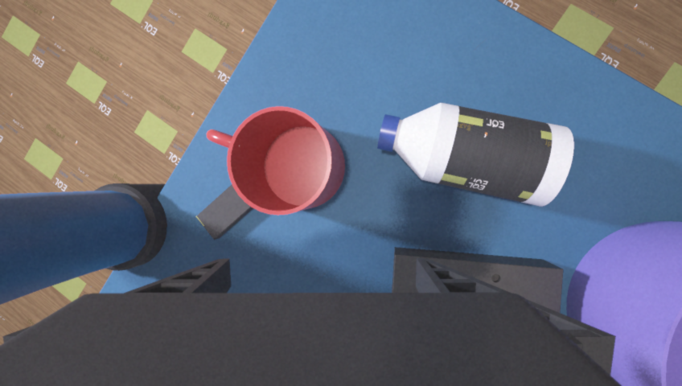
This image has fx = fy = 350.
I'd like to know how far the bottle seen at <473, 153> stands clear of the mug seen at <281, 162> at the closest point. Roughly 1.3 inches.
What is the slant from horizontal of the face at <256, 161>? Roughly 90°.
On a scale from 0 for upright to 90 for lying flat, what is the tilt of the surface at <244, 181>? Roughly 0°.
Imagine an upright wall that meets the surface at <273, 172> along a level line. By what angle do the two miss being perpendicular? Roughly 0°.
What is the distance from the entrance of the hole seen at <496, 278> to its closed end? Roughly 0.2 inches.
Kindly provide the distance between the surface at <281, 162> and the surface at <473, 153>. Roughly 7.0 inches.
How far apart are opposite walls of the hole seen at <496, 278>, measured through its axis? Roughly 0.3 inches.
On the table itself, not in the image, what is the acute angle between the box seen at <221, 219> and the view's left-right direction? Roughly 40°.
